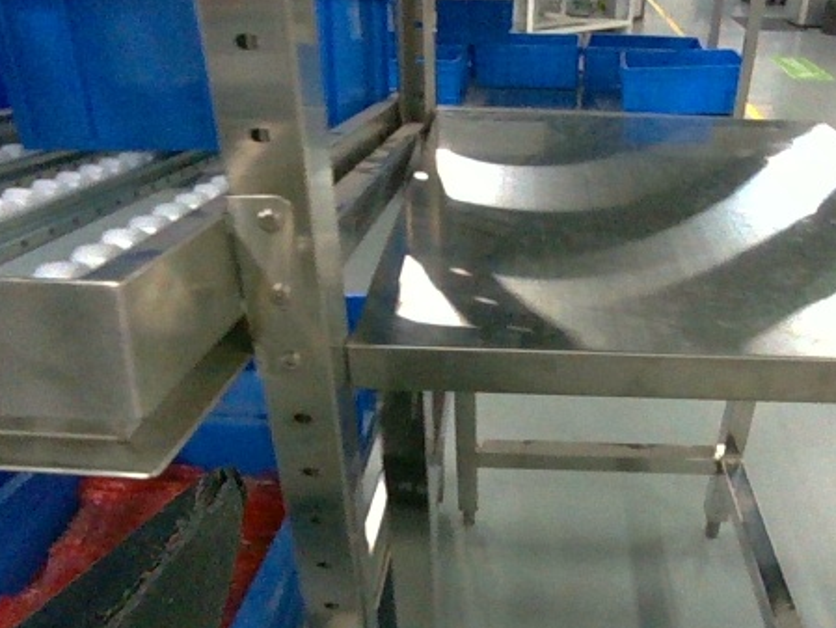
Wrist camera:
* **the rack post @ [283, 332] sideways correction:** 13.1 cm to the left
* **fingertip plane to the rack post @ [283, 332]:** 33.0 cm
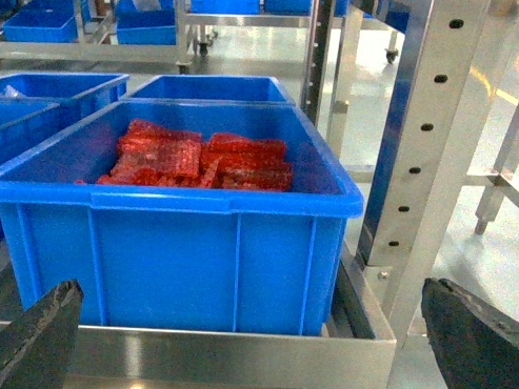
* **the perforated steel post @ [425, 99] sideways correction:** 20.3 cm to the right
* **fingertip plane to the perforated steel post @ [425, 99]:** 34.5 cm
